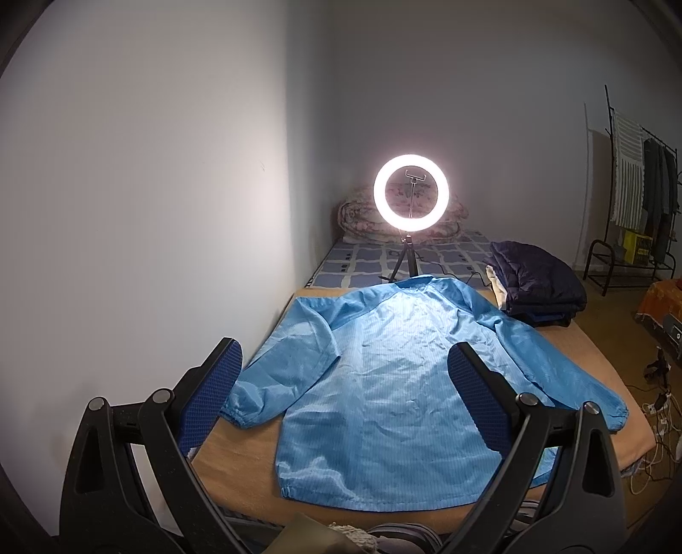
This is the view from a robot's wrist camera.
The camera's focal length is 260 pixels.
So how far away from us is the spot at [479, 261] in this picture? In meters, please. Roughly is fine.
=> ~1.16 m
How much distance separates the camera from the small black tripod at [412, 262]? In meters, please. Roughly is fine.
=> ~0.91 m
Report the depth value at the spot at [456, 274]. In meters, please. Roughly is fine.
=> ~1.02 m
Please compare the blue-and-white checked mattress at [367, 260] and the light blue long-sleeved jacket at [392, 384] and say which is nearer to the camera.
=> The light blue long-sleeved jacket
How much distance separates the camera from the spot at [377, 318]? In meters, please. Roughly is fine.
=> ~0.71 m
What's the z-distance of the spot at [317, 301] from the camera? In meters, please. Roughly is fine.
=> ~0.75 m
